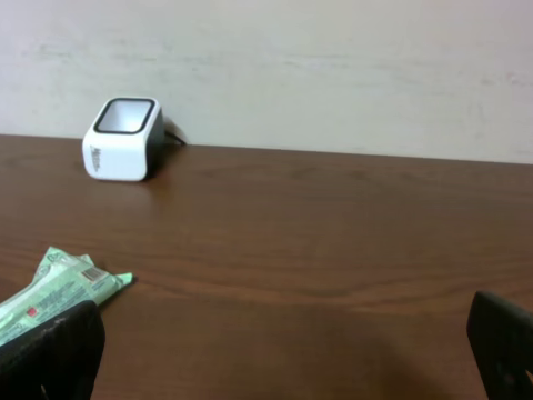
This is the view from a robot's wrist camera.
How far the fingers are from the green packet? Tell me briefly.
Close to 263 millimeters.
